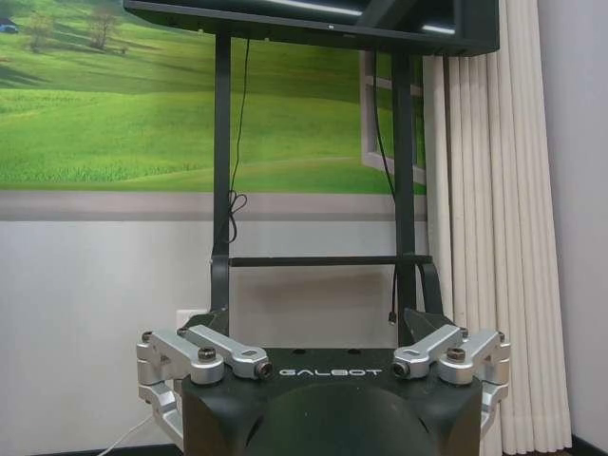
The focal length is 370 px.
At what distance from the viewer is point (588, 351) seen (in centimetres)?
102.8

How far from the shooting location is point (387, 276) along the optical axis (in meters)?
1.157

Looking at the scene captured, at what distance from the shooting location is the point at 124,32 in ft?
3.522

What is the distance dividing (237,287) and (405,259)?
48.6 cm

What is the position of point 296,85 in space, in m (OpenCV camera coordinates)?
(-0.010, -0.450, 1.144)

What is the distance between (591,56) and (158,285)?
4.447ft

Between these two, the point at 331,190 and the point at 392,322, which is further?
the point at 331,190

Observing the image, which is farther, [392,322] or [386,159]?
[386,159]

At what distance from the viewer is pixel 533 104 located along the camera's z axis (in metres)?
1.107

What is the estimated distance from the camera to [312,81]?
1152 mm

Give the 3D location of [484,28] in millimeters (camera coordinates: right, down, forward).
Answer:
(502, -552, 1001)

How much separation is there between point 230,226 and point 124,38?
63.7 cm

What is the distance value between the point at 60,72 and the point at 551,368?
1.635 meters

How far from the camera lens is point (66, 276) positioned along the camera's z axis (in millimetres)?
1014

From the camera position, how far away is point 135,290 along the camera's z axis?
40.96 inches

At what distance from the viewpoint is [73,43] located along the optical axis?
41.34 inches

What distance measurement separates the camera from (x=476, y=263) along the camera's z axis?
1.047 meters

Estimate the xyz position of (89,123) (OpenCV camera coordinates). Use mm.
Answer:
(-596, -303, 1045)

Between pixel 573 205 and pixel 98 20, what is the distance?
1472 mm

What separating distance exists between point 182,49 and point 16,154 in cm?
54.8
